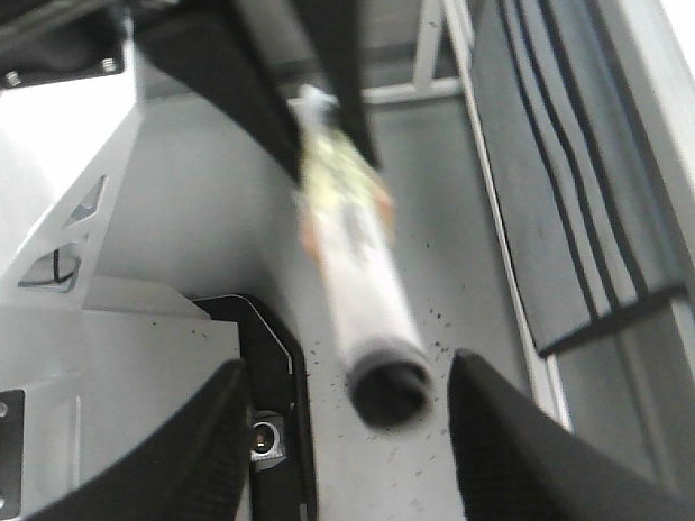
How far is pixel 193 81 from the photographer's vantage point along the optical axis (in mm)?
132

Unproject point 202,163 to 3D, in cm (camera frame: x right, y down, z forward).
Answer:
(-31.5, -21.2, 119.6)

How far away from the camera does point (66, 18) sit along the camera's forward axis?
12.8 cm

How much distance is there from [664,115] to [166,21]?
0.265m

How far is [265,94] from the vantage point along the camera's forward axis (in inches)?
5.55

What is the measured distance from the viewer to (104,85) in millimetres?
405

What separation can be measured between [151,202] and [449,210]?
63.0cm

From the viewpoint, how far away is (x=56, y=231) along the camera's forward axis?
438 mm

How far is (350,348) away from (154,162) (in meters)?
1.203

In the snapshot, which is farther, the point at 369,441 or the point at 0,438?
the point at 369,441

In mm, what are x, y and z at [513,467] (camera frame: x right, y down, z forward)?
(24, 29, 80)

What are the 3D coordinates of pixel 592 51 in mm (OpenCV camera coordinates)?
(184, -157, 411)

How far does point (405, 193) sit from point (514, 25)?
621 mm

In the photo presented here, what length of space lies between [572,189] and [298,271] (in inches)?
28.24

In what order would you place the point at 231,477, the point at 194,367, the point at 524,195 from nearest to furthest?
the point at 231,477 < the point at 524,195 < the point at 194,367

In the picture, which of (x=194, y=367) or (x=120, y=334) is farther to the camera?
(x=194, y=367)

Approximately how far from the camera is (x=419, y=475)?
3.252 feet

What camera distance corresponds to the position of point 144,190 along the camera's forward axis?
1.180 m

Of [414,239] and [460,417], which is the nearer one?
[460,417]

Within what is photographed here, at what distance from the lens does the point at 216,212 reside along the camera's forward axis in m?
1.160

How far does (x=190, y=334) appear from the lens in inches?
29.20

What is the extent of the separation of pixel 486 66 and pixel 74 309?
20.59 inches

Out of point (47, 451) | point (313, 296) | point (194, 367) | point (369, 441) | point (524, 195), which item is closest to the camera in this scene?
point (47, 451)
